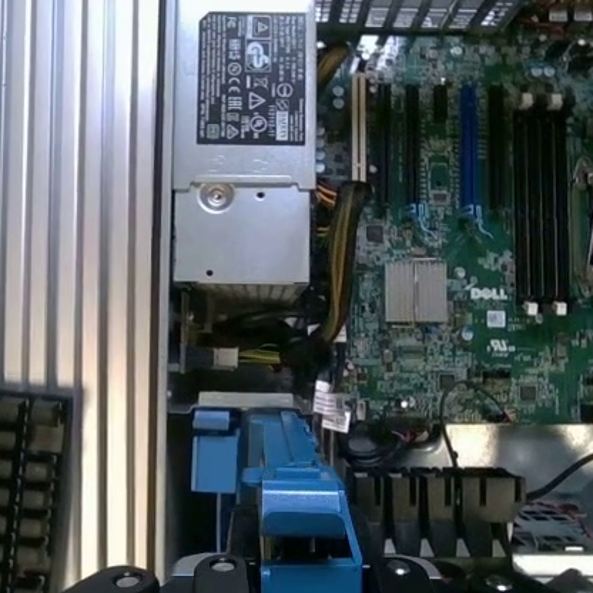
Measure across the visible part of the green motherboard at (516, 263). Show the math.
True size ≈ 28.4 cm
Endpoints: (516, 37), (516, 421)
Size in pixels = 421 − 37 = 384 px
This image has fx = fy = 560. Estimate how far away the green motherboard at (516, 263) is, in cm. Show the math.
Depth = focal length × true size ÷ size in pixels = 560 × 28.4 ÷ 384 = 41.4 cm
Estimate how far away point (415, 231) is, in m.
0.407
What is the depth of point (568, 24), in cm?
40.6
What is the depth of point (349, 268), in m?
0.328
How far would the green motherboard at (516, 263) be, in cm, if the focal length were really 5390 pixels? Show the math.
Depth = focal length × true size ÷ size in pixels = 5390 × 28.4 ÷ 384 = 398.6 cm
